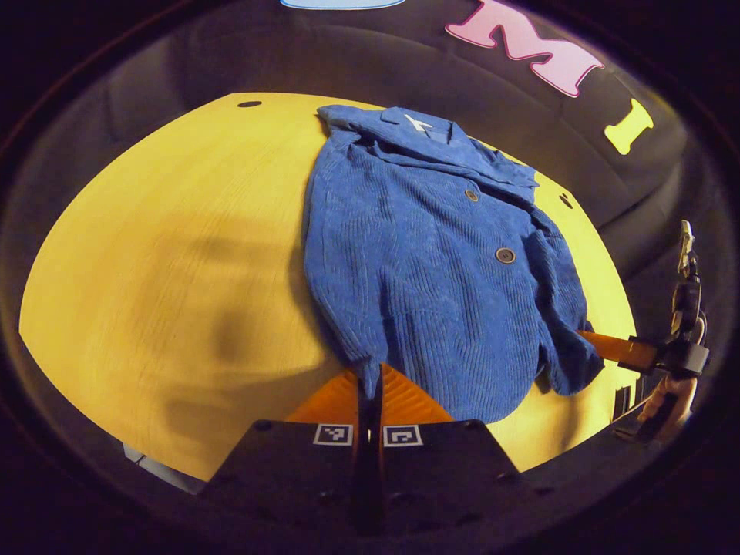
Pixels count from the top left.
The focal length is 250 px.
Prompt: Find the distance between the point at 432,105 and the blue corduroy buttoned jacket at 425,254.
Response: Close to 52.6cm.

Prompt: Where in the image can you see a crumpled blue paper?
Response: I don't see the crumpled blue paper anywhere in the frame.

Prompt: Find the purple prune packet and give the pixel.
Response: There isn't a purple prune packet in this view.

